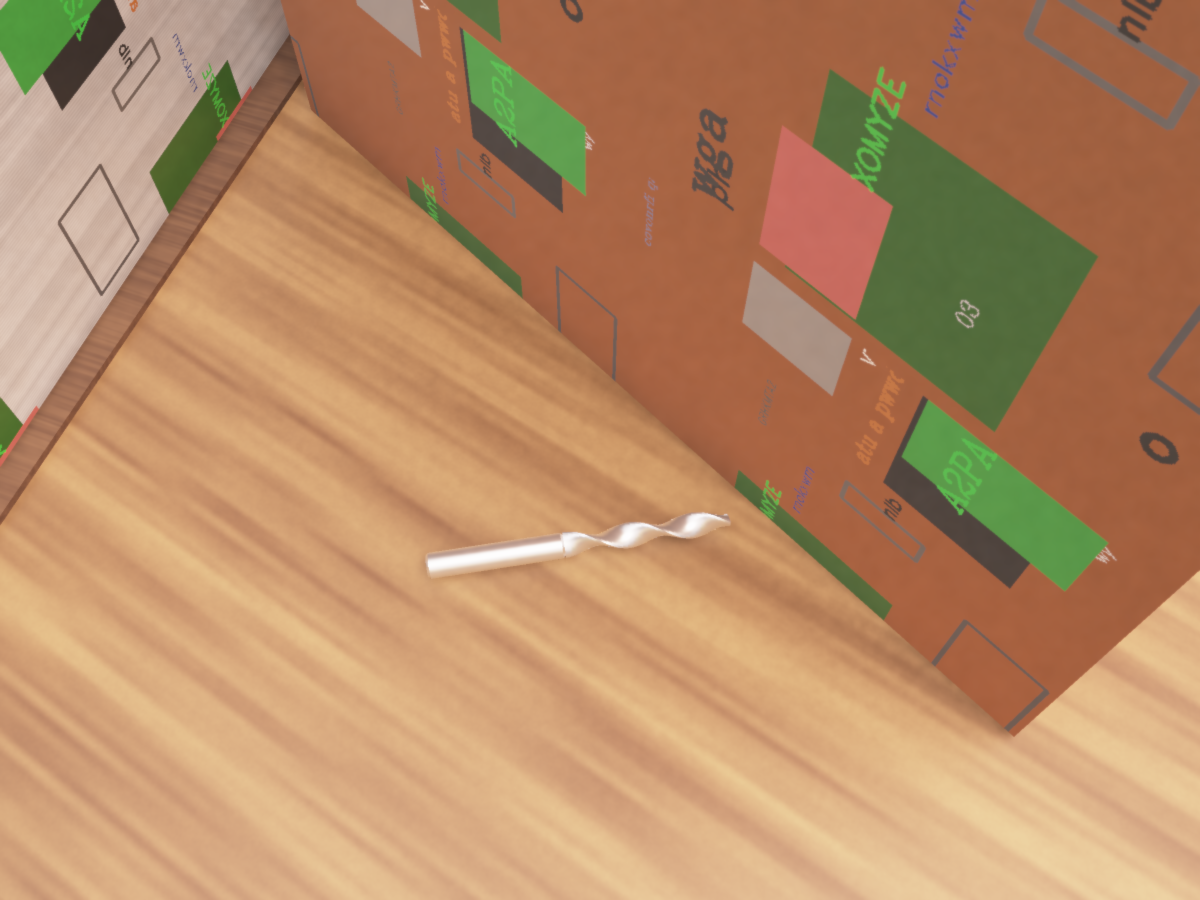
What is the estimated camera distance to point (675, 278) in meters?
0.203

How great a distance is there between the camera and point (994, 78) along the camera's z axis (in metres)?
0.125

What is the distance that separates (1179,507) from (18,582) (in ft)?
0.653

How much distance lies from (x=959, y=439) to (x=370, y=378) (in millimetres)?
128

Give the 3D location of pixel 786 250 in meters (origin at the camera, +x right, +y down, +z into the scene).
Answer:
(0.027, -0.029, 0.173)

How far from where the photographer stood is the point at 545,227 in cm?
22.9

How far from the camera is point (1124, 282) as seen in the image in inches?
5.08

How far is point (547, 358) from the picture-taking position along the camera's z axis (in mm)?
253

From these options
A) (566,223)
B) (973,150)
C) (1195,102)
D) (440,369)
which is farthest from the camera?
(440,369)

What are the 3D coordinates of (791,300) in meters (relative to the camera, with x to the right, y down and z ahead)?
(0.029, -0.022, 0.180)

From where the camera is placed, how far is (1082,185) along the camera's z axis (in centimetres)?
12.5

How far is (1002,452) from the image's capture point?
164 millimetres

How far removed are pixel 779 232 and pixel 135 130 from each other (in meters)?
0.147

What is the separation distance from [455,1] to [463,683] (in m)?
0.119

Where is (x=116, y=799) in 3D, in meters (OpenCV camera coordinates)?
(-0.084, 0.061, 0.209)

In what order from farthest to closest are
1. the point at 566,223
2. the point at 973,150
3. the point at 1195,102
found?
the point at 566,223
the point at 973,150
the point at 1195,102

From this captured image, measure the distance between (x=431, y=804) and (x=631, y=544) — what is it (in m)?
0.060

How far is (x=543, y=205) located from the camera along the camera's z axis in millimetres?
224

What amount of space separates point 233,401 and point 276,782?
0.080 metres

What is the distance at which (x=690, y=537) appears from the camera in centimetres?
23.1

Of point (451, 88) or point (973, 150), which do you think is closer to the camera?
point (973, 150)

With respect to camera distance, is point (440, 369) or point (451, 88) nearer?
point (451, 88)
